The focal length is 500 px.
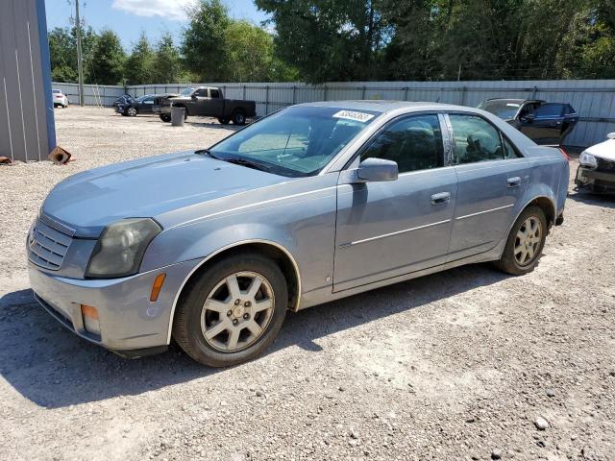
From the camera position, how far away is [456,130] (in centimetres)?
425

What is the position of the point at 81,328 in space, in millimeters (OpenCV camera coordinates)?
(-1264, 550, 2803)

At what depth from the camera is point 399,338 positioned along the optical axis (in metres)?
3.61

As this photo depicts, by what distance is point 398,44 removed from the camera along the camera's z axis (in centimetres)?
2759

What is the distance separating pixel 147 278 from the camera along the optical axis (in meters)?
2.70

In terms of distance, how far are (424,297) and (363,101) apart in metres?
1.85

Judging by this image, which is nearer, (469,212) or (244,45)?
(469,212)

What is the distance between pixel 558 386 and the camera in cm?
309

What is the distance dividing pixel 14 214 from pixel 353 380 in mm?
5166

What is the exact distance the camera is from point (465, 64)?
78.4ft

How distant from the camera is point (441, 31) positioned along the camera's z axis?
83.9ft

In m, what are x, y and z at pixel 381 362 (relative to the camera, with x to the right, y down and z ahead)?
(0.49, 0.86, 3.28)

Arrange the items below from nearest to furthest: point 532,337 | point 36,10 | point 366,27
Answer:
1. point 532,337
2. point 36,10
3. point 366,27

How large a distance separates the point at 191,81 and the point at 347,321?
5914 cm

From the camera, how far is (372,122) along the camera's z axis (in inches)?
147

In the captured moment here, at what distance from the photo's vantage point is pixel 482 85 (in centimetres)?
2031

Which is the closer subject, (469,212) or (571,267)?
(469,212)

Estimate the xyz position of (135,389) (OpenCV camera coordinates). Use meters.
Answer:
(-0.98, 0.91, 2.86)

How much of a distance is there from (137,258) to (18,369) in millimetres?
1085

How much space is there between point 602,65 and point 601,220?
17497mm

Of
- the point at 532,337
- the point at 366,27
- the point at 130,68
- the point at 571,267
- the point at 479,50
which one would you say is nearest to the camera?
the point at 532,337

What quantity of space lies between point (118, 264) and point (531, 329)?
3.00 metres

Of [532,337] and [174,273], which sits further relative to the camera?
[532,337]
